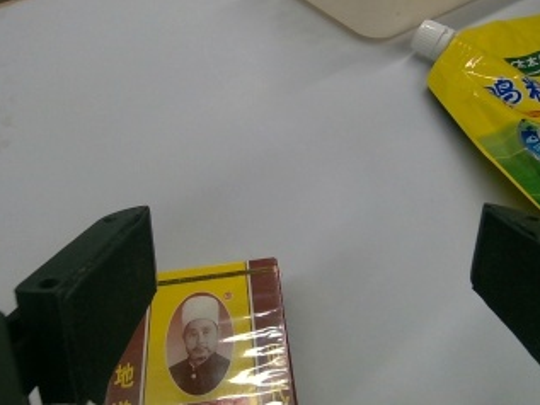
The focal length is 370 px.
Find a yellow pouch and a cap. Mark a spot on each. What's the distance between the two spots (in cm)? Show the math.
Yellow pouch: pixel (530, 80), depth ≈ 21.2 cm
Cap: pixel (433, 34), depth ≈ 22.7 cm
Gap across the image ≈ 6.0 cm
Depth gap = 22.7 - 21.2 = 1.5 cm
Distance = √(gap across the image² + depth gap²) = √(6.0² + 1.5²) = 6.2 cm
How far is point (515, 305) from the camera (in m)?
0.068
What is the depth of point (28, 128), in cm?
22.2
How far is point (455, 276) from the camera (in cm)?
15.4
